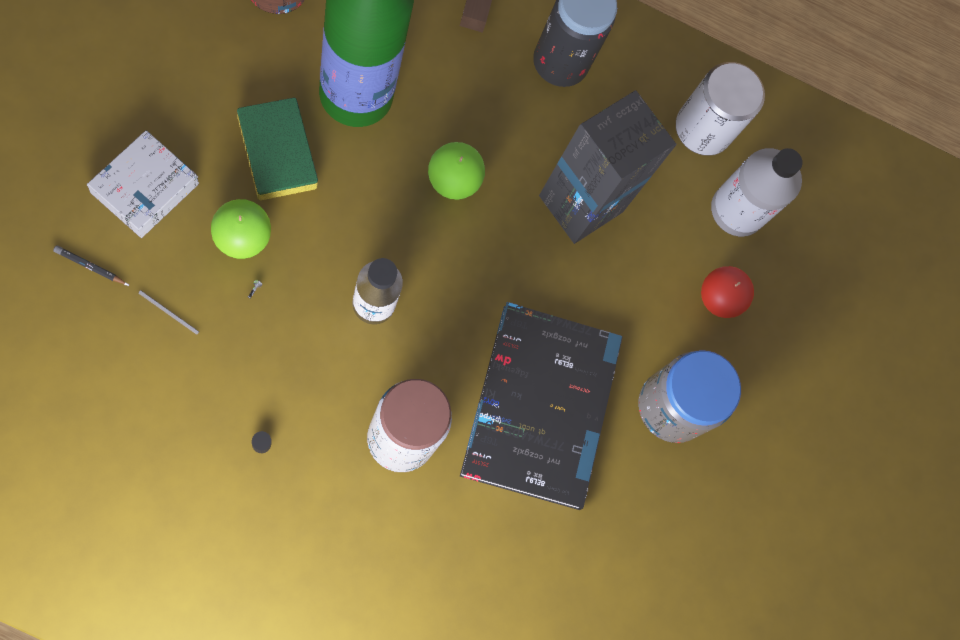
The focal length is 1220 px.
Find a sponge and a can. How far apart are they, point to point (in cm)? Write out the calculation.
Sponge: pixel (277, 148), depth ≈ 138.3 cm
Can: pixel (720, 108), depth ≈ 139.1 cm
Difference in the image plane ≈ 50.6 cm
Depth difference = 139.1 − 138.3 = 0.8 cm
Total distance = √(difference in the image plane² + depth difference²) = √(50.6² + 0.8²) = 50.6 cm
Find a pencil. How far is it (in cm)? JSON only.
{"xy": [88, 264], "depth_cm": 133.2}
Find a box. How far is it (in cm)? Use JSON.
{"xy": [606, 166], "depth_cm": 125.2}
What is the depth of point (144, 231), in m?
1.35
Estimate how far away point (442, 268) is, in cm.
140.4
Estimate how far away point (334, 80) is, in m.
1.34
